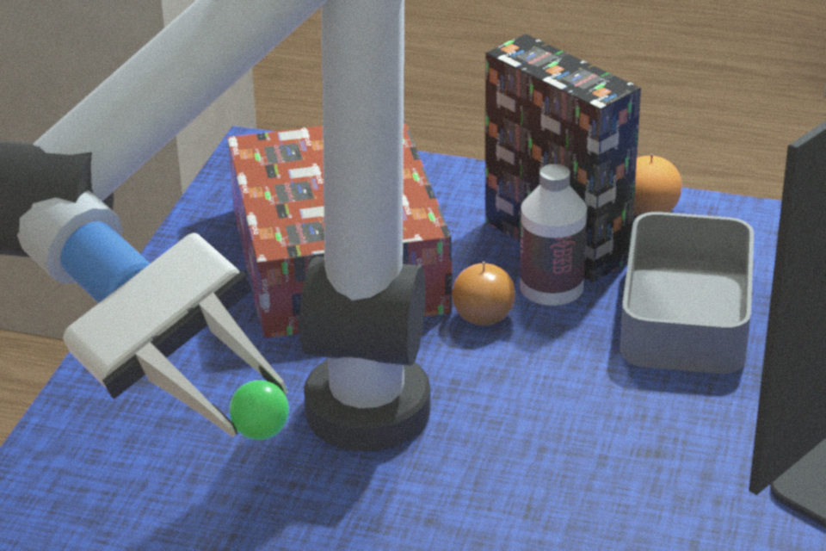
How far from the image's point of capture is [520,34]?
14.362 ft

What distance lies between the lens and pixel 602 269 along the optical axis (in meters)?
1.950

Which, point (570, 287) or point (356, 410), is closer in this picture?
point (356, 410)

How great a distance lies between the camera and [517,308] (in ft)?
6.280

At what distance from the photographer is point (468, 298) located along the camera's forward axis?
6.096ft

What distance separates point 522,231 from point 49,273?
598 millimetres

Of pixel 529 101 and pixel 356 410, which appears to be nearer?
pixel 356 410

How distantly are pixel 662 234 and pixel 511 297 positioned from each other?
0.659ft

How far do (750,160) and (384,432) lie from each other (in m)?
2.334

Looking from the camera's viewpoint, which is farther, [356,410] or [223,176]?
[223,176]

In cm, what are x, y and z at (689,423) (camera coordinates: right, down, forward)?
(26.3, 14.0, 175.9)

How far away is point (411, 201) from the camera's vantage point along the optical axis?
191.0 cm

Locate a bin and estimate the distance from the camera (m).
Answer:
(687,289), 1.931 m

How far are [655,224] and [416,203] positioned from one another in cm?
25.9

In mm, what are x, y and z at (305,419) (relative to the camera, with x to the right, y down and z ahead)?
(-103, 138, 1774)

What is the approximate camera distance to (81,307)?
3.371 m

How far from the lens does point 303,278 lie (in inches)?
72.73

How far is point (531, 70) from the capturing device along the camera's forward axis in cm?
189.1

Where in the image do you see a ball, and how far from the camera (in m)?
(259, 410), 1.318 m
